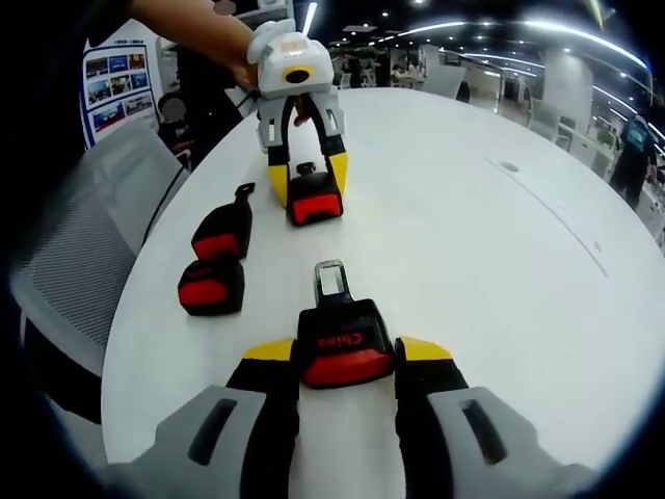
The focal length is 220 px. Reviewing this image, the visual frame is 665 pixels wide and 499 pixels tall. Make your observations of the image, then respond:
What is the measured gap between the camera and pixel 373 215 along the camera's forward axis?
9.09 inches

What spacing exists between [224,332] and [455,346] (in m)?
0.166

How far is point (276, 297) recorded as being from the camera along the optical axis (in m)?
0.164

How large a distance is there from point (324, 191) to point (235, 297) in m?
0.126

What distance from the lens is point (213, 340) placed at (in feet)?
0.447

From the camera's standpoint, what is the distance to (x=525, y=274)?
15.5cm

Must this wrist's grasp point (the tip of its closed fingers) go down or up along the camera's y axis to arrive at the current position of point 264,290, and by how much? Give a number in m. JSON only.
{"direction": "up", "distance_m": 0.027}

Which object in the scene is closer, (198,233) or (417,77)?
(198,233)

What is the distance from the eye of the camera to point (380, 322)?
4.60 inches

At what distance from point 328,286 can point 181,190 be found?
15.52 inches

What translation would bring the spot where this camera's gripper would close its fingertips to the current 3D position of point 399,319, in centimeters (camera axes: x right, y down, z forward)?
(3.8, -1.2, 1.8)

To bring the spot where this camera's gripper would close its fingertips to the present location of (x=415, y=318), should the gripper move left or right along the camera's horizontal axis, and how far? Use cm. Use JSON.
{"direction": "right", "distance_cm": 5.0}

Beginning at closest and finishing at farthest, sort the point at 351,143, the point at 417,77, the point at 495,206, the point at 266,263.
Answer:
the point at 266,263, the point at 495,206, the point at 351,143, the point at 417,77

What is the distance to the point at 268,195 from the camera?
0.282 metres

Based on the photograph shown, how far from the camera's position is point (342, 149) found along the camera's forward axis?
230 mm

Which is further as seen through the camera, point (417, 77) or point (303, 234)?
point (417, 77)

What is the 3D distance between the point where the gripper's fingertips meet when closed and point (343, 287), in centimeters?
4.4

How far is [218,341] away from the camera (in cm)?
13.6

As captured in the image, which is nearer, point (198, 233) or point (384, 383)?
point (384, 383)

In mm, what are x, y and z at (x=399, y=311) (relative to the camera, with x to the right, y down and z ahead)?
(43, 45, 149)

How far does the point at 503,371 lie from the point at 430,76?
1.837 metres

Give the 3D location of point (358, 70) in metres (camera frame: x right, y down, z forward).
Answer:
(0.385, -3.351, 3.148)

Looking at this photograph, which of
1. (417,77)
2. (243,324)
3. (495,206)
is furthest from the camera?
(417,77)

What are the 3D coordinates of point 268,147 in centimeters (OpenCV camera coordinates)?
(-7.6, -11.0, 21.4)

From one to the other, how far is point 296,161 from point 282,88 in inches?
7.43

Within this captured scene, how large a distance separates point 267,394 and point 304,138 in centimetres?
49.2

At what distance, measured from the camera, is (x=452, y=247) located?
18.8 centimetres
